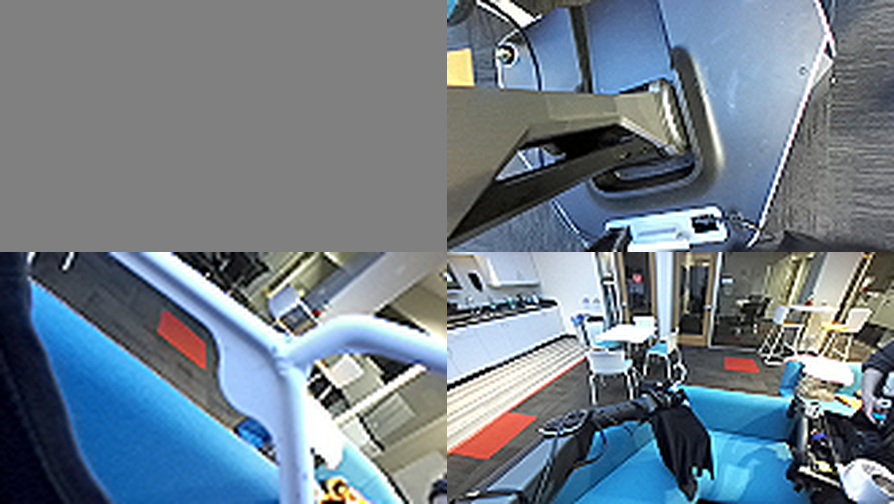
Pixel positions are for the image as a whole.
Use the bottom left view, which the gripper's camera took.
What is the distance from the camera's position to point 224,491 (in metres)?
0.84

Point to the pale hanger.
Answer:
[280, 369]

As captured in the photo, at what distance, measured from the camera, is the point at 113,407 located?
696 millimetres

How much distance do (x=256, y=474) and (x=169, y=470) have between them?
0.795 feet

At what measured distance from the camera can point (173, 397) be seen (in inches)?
30.13

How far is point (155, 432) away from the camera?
738 millimetres

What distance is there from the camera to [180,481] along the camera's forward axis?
811 millimetres

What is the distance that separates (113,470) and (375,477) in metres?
1.80

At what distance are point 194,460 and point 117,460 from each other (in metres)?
0.19

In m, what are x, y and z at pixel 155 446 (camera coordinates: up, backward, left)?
(-0.166, -0.754, 0.166)

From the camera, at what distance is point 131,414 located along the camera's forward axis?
0.71 metres

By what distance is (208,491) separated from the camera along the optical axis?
0.84 meters

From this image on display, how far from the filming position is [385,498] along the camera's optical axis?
2001 millimetres

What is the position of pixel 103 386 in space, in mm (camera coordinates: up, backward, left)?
(-19, -673, 261)

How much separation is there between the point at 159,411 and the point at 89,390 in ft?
0.52
